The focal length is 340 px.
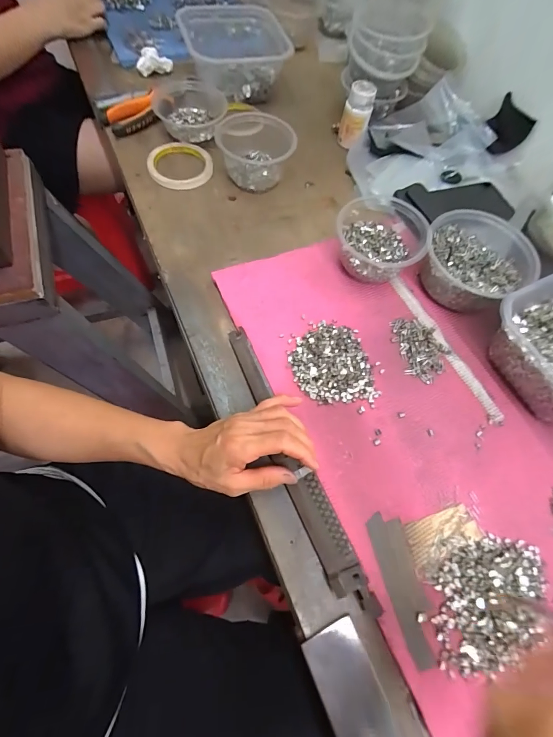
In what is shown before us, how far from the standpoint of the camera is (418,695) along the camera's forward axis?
283 millimetres

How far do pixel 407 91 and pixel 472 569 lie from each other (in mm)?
708

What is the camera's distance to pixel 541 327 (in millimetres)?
409

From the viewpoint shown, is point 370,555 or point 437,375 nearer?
point 370,555

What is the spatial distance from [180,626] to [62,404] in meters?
0.363

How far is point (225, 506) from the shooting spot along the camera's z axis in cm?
43.6

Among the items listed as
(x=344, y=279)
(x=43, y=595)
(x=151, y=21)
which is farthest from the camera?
(x=151, y=21)

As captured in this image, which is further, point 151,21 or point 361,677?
point 151,21

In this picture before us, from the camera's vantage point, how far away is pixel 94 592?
0.354 metres

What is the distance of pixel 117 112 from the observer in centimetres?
53.8

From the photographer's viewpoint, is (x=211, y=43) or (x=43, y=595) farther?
(x=211, y=43)

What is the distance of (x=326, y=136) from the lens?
590 mm

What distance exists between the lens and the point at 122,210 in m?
1.295

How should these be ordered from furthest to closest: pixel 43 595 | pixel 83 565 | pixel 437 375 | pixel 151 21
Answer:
pixel 151 21, pixel 437 375, pixel 83 565, pixel 43 595

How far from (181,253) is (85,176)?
1.854ft

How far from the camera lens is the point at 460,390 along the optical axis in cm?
39.8

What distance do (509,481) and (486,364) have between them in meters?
0.140

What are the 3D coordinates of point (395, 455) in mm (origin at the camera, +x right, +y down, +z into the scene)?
(128, 93, 361)

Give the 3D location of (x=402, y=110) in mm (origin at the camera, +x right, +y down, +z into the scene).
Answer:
(215, -441, 574)

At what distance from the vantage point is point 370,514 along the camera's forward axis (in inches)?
13.16

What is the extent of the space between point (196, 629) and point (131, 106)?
2.620 feet

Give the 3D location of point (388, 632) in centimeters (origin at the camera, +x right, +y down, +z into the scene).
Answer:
(9.9, 23.4, 29.7)

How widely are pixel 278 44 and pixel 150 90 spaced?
0.929 feet
